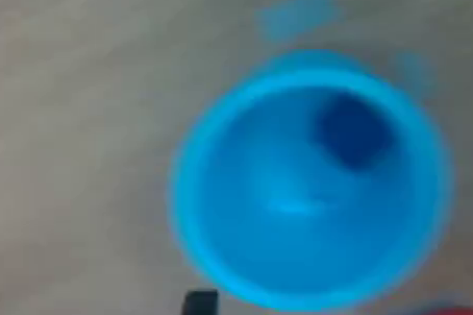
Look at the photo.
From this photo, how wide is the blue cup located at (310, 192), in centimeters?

about 10.6 cm

